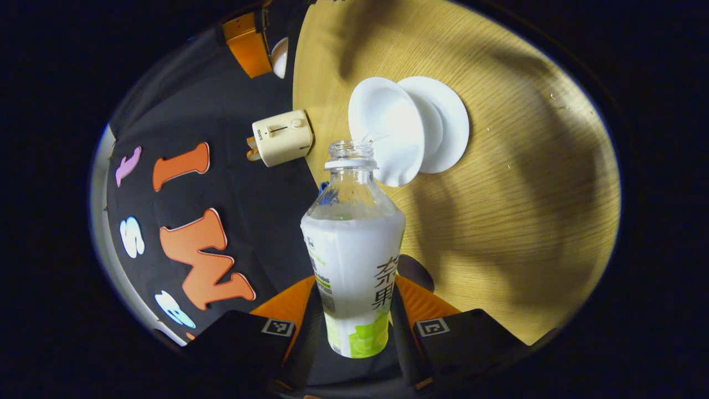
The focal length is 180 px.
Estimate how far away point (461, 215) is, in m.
0.134
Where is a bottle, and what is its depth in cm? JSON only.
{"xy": [353, 222], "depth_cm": 7.9}
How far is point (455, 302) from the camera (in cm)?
16.9
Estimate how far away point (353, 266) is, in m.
0.081
